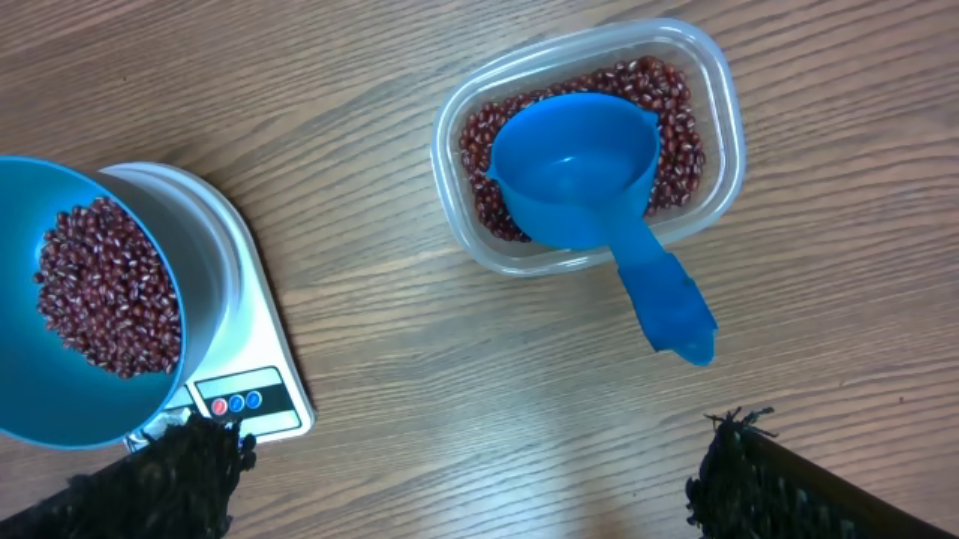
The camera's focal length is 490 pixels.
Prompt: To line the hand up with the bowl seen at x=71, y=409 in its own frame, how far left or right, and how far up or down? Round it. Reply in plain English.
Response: To line the gripper up with the bowl seen at x=71, y=409 in its own frame, it should move 26 cm to the left and 14 cm down.

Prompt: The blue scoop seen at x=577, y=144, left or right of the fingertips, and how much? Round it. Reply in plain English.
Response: For the blue scoop seen at x=577, y=144: 6 cm to the right.

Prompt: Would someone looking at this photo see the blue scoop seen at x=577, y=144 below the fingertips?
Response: No.

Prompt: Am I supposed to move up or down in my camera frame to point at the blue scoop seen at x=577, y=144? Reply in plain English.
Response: It's up.

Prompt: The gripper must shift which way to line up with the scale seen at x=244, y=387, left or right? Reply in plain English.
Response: I'm going with left.

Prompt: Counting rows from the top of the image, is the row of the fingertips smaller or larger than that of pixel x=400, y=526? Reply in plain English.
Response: The row number is smaller for the fingertips.

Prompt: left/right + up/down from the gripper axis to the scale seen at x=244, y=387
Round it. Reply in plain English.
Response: To line the gripper up with the scale seen at x=244, y=387 in its own frame, it should move 17 cm to the left and 16 cm down.

